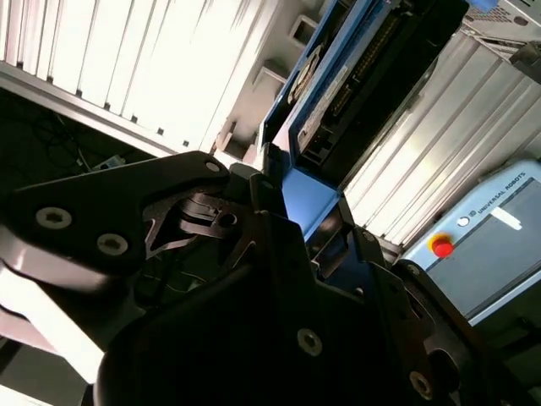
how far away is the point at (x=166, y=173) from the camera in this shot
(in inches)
About 3.7 inches.
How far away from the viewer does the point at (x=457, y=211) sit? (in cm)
I'd say 49.8 centimeters.
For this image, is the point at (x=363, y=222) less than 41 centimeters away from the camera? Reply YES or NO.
NO
